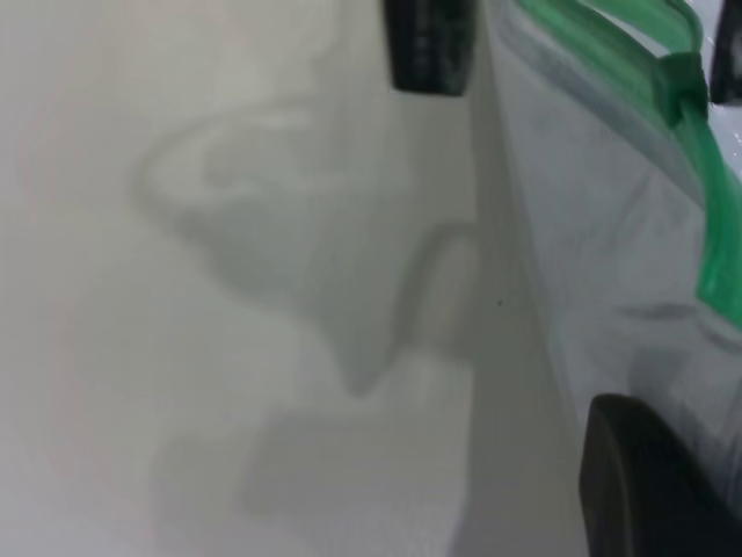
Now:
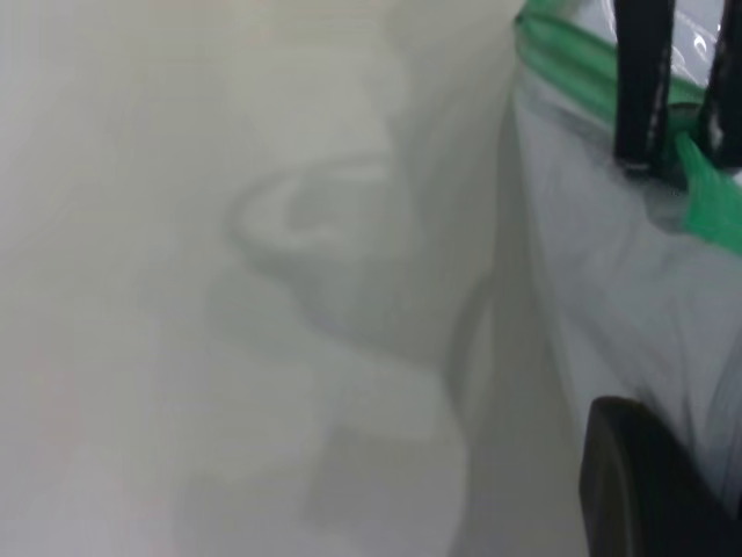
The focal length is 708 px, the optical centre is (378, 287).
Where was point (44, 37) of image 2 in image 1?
out of view
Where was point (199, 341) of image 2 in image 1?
[107, 328]
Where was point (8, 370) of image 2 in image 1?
out of view
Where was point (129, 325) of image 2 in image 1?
[25, 317]
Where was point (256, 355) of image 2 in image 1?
[172, 338]
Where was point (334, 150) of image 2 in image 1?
[245, 97]
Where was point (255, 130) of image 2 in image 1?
[154, 81]
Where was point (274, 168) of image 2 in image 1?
[178, 123]
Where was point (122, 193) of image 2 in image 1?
[7, 165]
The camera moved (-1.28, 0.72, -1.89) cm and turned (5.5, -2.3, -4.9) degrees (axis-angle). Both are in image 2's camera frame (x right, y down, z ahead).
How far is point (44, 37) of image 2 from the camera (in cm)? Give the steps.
In image 1: out of view, so can't triangulate
Depth by eye ≈ 28.0 cm
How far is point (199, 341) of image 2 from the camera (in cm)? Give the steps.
In image 1: (107, 328)
Lens distortion: small
Without the rotation = (107, 328) rotated by (-5.5, 2.3, 4.9) degrees = (132, 374)
Shift in x = 132 - 199 = -67 px
Pixels from centre = 132 - 378 = -246 px
Depth = (focal length × move right - pixels from centre × move ahead) / shift = (708 × (-1.28) - (-246) × (-1.89)) / (-67) = (-906.24 - 464.94) / (-67) = -1371.18 / (-67) = 20.5 cm
